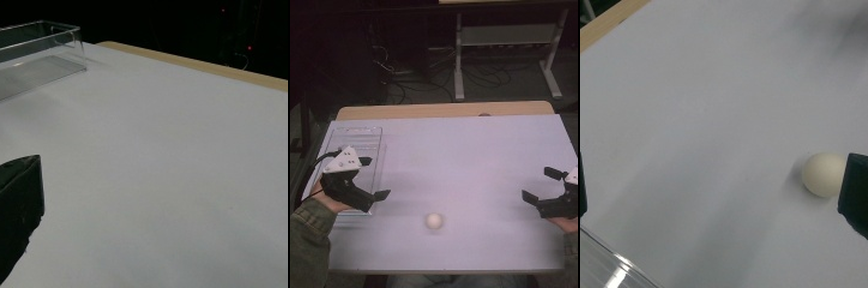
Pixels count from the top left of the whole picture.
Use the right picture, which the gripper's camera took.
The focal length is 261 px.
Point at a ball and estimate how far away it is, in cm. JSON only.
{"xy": [824, 174], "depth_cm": 21.9}
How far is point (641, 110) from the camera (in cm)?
33.9
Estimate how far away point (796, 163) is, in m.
0.27
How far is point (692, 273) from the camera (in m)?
0.22
